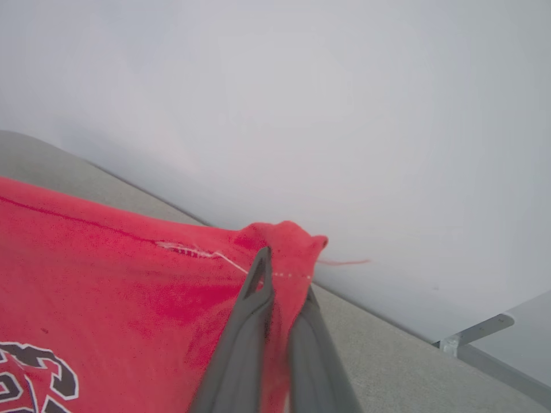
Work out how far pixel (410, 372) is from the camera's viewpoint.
Around 34.8 cm

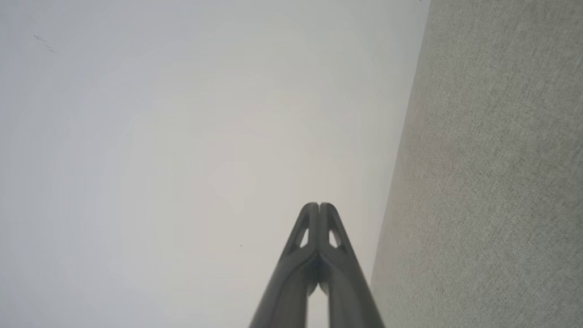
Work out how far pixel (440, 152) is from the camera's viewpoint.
Around 24.4 cm

